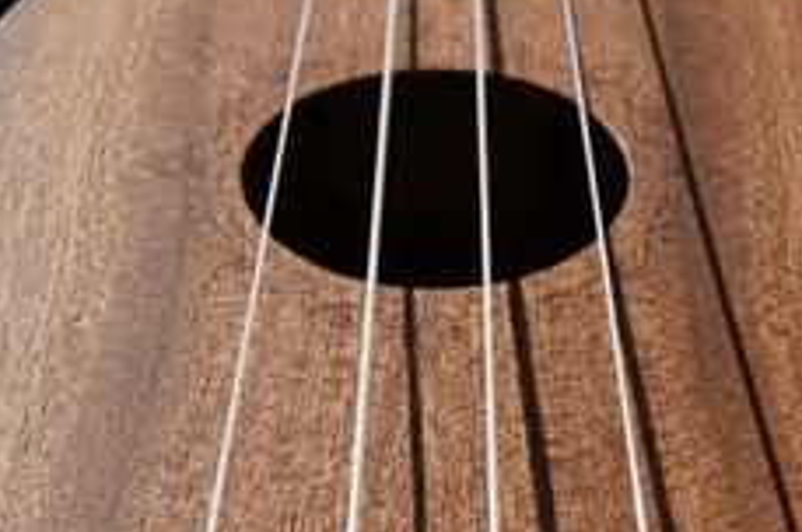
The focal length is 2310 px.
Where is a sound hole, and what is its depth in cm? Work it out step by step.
Position in the image: (436, 180)
Edge pixels: (243, 180), (628, 180)
Span in the image = 628 − 243 = 385 px
Real span ≈ 5.3 cm
Distance from the camera = focal length × real span ÷ span in the image = 2310 × 5.3 ÷ 385 = 31.8 cm
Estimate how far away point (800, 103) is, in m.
0.29
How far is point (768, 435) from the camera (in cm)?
24.0
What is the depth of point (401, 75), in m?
0.30
